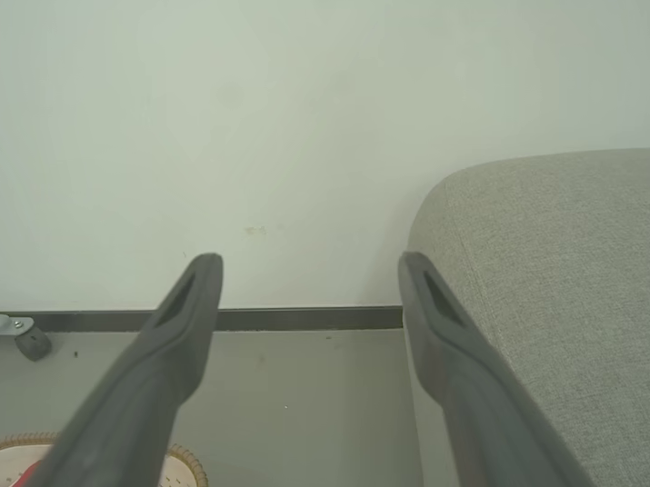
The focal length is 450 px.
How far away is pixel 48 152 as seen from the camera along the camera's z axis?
66.2 centimetres

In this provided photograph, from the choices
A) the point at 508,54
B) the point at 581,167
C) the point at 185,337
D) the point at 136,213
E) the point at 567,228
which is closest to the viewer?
the point at 185,337

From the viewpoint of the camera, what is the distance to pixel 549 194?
16.34 inches

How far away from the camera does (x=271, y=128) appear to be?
60.8 cm

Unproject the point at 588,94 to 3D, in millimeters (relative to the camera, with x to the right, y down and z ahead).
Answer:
(325, -184, 542)

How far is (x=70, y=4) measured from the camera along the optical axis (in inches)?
21.73

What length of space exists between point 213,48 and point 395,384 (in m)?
0.54

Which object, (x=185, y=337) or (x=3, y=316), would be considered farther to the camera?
(x=3, y=316)

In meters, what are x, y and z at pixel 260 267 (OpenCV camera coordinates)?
(-0.106, 0.039, 0.737)

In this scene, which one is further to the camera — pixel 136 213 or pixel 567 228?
pixel 136 213

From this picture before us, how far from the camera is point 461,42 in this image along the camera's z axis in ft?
1.73

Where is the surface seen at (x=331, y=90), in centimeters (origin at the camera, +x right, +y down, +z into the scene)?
(0.9, -19.7, 57.4)

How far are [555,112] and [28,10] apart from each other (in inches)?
26.83

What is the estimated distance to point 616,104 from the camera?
54.2 centimetres

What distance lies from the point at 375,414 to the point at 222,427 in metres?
0.22

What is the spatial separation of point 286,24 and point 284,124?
0.12m

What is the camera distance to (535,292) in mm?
317

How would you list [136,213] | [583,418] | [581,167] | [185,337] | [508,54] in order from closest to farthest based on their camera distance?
1. [185,337]
2. [583,418]
3. [581,167]
4. [508,54]
5. [136,213]

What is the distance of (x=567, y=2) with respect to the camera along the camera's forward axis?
492mm

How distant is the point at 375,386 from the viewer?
0.68m

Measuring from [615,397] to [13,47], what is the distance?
2.486 ft

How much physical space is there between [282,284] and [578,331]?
52.8cm
